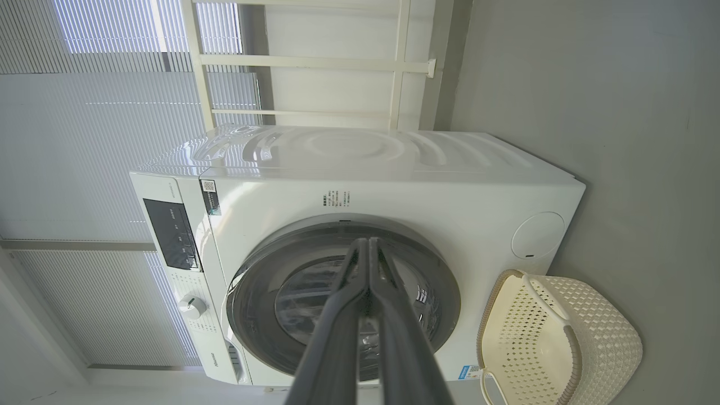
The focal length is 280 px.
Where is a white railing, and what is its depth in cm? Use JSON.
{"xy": [396, 65], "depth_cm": 101.7}
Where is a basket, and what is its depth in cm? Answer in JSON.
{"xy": [558, 342], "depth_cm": 54.7}
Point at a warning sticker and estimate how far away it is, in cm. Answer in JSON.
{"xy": [471, 370], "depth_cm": 69.7}
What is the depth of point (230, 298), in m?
0.493
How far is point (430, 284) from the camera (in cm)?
49.4
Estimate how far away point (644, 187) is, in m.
0.379
